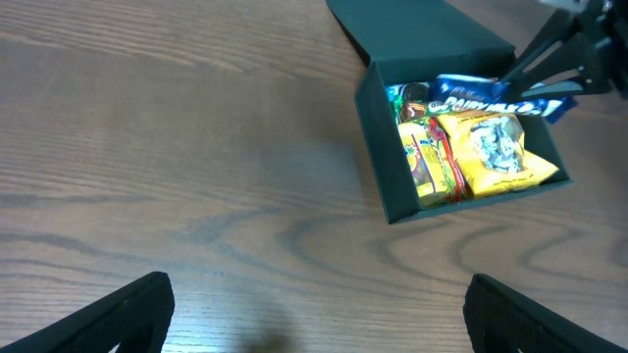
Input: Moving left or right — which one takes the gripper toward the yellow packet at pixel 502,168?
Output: right
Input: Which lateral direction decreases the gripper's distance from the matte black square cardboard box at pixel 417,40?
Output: right
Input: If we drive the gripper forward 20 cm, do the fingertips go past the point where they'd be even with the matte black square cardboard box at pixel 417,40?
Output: no
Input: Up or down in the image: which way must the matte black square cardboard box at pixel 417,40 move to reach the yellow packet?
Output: down
